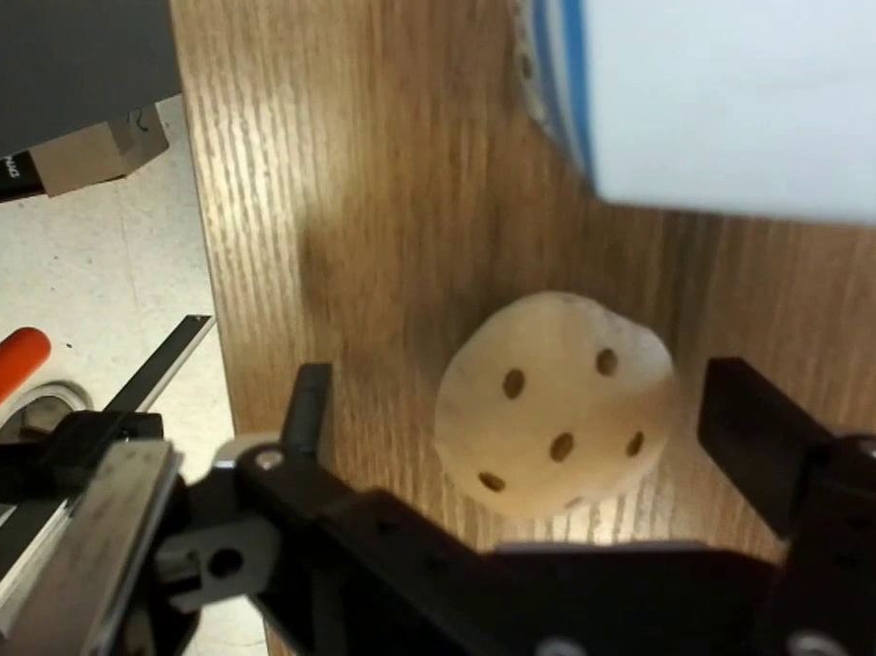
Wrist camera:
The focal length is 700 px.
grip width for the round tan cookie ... 2 inches.
